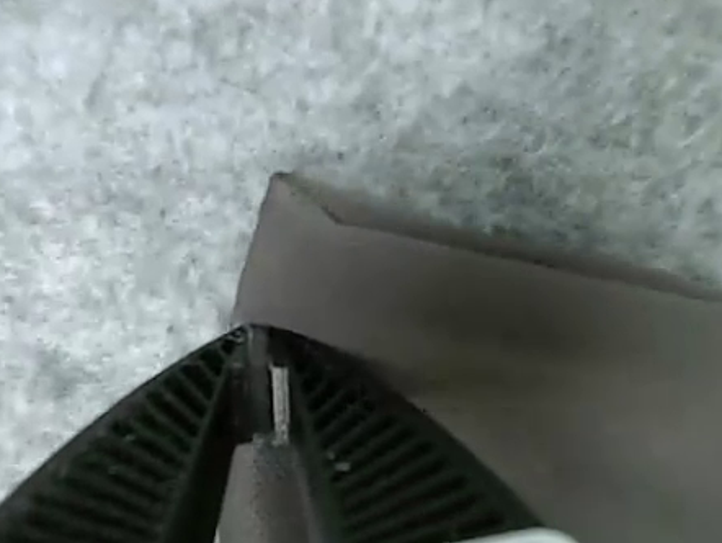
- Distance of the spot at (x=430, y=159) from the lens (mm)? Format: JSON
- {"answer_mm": 110}
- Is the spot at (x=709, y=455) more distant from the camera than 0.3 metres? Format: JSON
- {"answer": false}
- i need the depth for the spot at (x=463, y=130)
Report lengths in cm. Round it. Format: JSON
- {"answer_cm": 11}
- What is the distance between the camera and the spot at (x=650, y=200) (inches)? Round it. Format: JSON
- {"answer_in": 5}
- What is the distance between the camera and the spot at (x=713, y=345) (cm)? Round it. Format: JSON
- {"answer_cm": 13}
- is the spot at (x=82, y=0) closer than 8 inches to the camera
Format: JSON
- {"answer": true}
